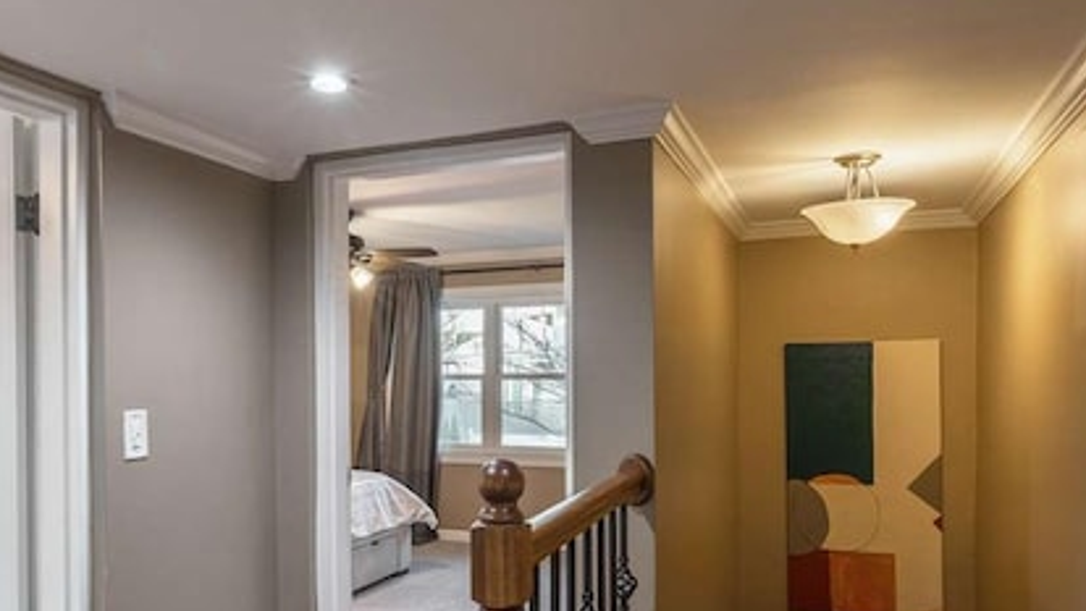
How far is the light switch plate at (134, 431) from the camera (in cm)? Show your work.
Edge pixels: (135, 408), (136, 461)
Physical size ≈ 14.5 cm
Size in pixels = √((136 - 135)² + (461 - 408)²) = 53 px
Focal length ≈ 790 px
Distance from the camera = focal length · physical size / size in pixels = 790 · 14.5 / 53 = 216.1 cm
